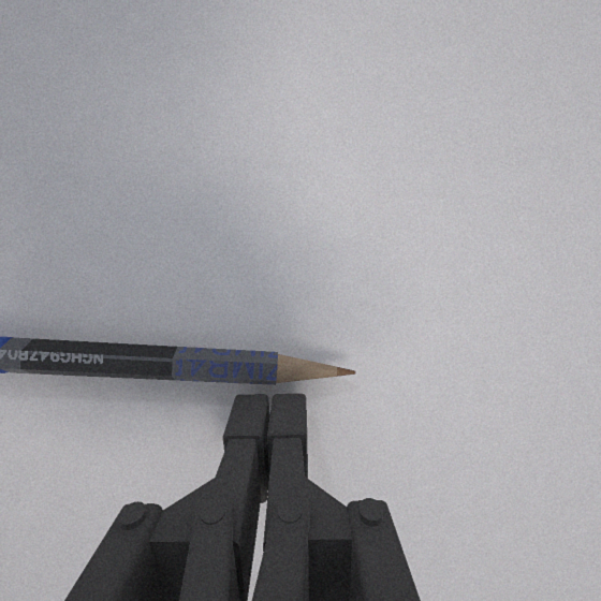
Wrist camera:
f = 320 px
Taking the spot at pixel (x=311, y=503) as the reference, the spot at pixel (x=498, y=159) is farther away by 4.3 centimeters.
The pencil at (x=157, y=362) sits 9.3 centimeters from the camera.
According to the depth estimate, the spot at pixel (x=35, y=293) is 9.9 centimeters from the camera.
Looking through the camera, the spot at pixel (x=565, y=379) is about 11.5 centimeters away.
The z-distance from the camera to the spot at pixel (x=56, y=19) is 9.5 centimeters.
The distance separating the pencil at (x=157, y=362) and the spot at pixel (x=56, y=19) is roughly 10.5 centimeters.
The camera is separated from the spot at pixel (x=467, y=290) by 11.0 centimeters.
